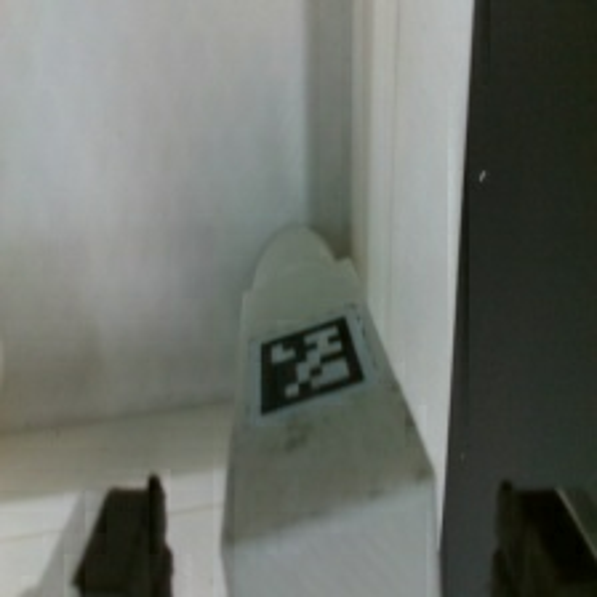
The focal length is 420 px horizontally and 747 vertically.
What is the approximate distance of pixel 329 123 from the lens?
0.139m

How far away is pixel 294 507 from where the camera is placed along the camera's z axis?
0.065m

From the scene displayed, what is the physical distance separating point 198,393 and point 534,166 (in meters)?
0.130

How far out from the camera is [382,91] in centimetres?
11.4

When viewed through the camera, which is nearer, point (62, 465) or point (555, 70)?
point (62, 465)

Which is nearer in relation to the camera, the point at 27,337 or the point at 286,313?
the point at 286,313

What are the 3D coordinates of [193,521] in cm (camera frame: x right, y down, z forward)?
(-3.3, 3.9, 12.7)

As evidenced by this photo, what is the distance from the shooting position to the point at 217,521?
12.8cm

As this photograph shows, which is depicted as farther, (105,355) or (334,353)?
(105,355)

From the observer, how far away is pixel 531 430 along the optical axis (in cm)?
17.4

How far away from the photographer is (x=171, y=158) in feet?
0.442

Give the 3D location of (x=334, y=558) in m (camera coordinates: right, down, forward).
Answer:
(0.005, 0.022, 0.063)

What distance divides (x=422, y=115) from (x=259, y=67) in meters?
0.051

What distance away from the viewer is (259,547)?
62 mm

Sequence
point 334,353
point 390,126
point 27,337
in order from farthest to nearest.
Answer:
1. point 27,337
2. point 390,126
3. point 334,353

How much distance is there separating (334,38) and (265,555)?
0.100m

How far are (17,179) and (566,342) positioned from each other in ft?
0.656

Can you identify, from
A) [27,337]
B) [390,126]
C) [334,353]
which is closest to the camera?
[334,353]

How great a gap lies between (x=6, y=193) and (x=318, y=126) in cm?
9.8

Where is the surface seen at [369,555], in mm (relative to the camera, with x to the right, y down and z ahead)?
(10, 22, 64)

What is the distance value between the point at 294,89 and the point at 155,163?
46 millimetres

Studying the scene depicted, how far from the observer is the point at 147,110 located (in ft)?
0.431

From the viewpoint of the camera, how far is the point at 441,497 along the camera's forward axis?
0.462 feet
